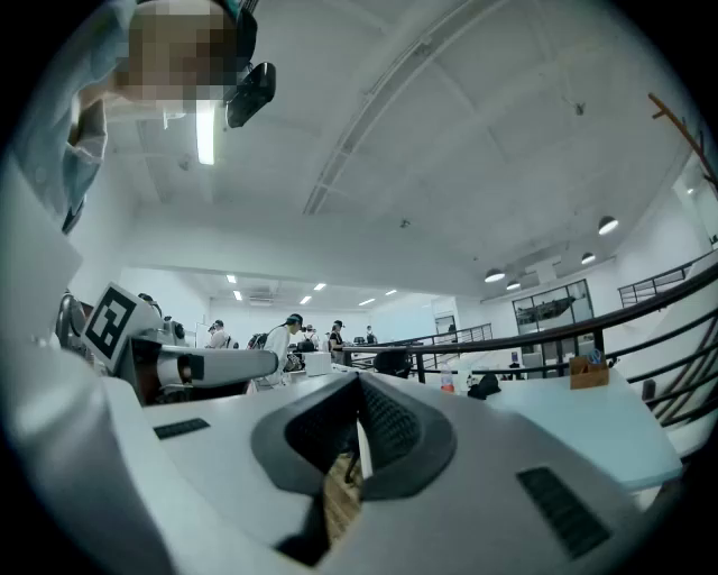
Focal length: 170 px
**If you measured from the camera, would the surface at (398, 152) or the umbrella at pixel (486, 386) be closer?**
the umbrella at pixel (486, 386)

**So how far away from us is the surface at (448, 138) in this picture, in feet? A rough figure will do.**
approximately 6 ft

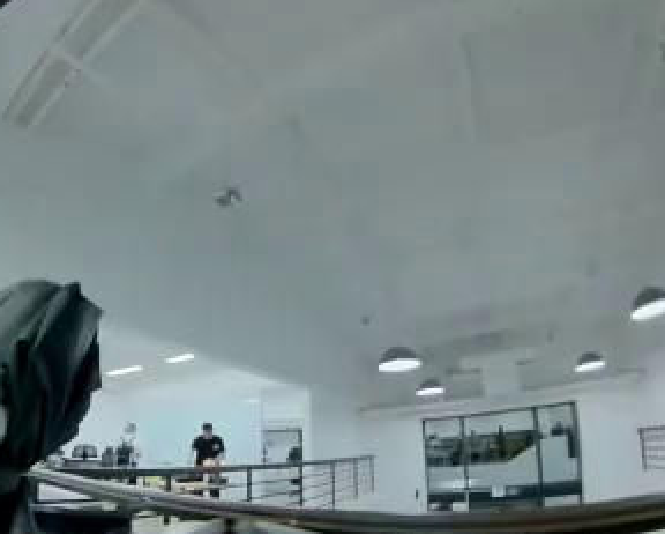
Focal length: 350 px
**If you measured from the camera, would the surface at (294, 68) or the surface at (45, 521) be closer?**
the surface at (45, 521)

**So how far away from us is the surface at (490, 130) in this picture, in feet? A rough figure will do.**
approximately 11 ft

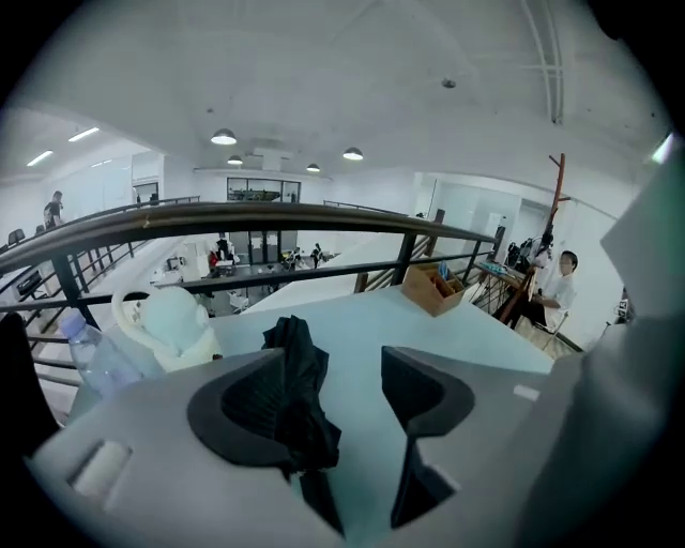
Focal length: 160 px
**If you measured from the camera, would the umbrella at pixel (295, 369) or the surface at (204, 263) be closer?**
the umbrella at pixel (295, 369)

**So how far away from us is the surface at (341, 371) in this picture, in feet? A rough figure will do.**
approximately 1 ft

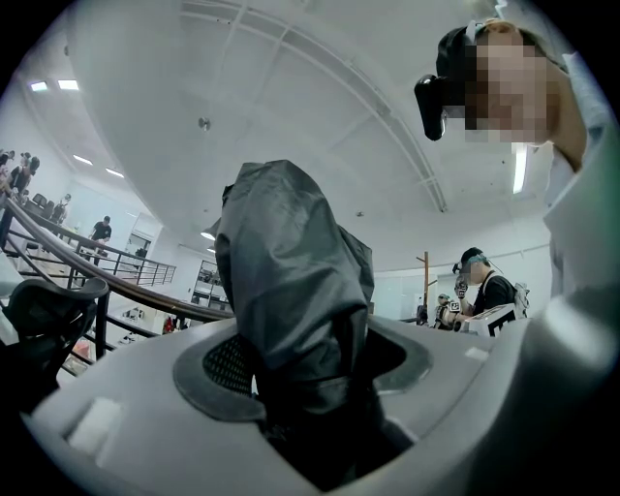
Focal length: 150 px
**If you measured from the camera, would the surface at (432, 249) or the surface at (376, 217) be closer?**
the surface at (432, 249)

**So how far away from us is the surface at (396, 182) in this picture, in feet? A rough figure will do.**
approximately 9 ft

